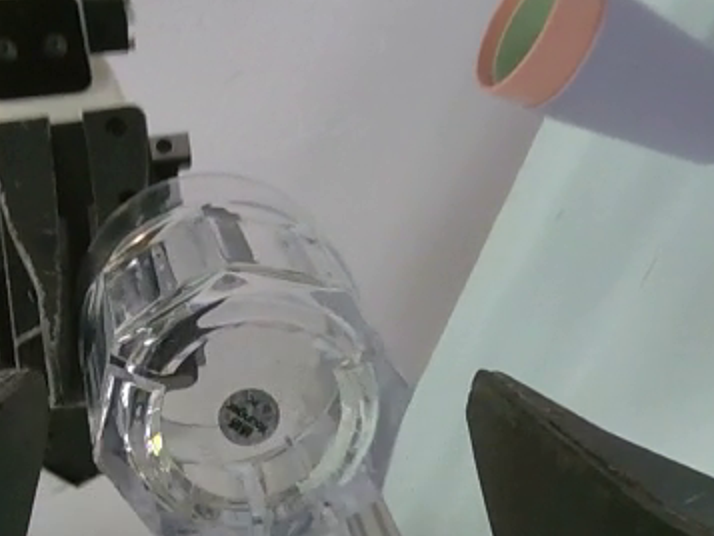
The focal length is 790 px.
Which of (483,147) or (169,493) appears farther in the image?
(483,147)

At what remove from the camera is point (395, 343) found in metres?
0.89

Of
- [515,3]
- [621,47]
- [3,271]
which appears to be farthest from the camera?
[515,3]

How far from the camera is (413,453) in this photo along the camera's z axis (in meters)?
0.76

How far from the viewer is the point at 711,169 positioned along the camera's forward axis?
1.737 ft

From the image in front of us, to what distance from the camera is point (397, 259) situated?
0.85 m

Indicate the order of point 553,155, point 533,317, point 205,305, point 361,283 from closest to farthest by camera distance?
point 205,305 < point 533,317 < point 553,155 < point 361,283

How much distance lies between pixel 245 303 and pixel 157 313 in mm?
18

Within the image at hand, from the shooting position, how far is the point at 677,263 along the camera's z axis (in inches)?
20.73

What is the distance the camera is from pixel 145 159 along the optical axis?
26.4 centimetres

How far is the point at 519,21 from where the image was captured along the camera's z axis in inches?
20.19

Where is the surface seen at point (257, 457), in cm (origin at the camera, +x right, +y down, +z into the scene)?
(-2.0, 3.8, 15.3)

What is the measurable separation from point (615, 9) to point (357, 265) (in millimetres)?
437

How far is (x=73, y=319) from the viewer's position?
0.21 m

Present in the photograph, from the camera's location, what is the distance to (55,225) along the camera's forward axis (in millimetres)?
241

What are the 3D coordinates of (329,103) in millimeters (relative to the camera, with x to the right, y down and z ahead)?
(-29, -164, 787)

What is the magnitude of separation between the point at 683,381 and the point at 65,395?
0.39 m

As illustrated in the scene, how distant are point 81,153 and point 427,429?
1.813 ft

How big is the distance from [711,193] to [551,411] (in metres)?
0.45

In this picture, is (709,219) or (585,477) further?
(709,219)

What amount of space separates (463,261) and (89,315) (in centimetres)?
69.7

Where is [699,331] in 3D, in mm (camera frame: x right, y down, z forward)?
(201, 38, 487)
